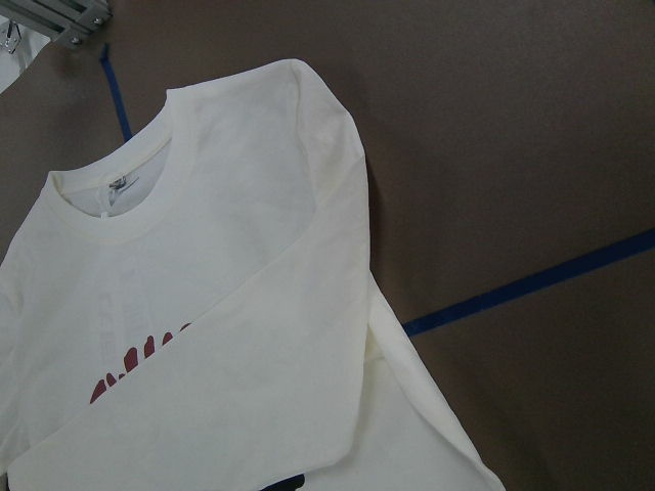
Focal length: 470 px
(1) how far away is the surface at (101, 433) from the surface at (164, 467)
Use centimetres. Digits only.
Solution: 7.8
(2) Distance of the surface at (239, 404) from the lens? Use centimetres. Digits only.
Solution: 36.9
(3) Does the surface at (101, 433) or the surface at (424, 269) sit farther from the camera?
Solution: surface at (101, 433)
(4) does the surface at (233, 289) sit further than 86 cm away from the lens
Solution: No.
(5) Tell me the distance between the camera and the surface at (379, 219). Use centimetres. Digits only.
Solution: 33.5
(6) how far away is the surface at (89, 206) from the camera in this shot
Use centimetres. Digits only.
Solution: 46.2
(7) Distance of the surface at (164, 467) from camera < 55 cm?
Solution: Yes.
